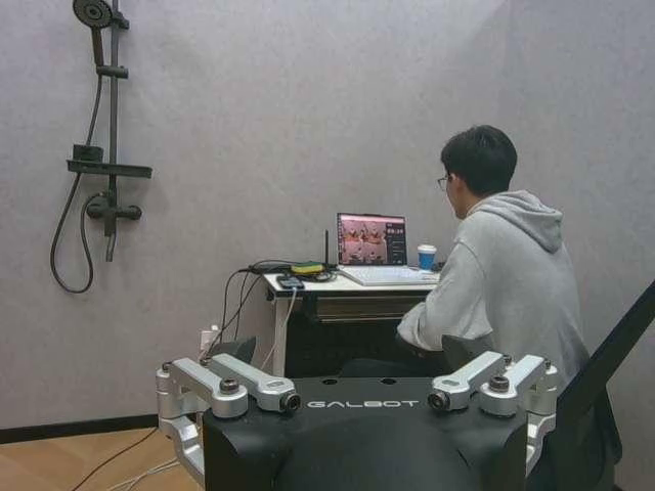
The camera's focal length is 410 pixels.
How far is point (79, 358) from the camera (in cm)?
165.4
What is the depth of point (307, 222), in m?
1.892
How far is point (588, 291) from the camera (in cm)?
163.1
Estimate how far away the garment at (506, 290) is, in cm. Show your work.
True span ~ 37.6 cm
Edge pixels: (449, 256), (581, 335)
Span in the image = sqrt((581 - 449)**2 + (335 - 256)**2) = 154 px
Distance from the camera = focal length * true span / span in the image = 410 * 37.6 / 154 = 100.1 cm
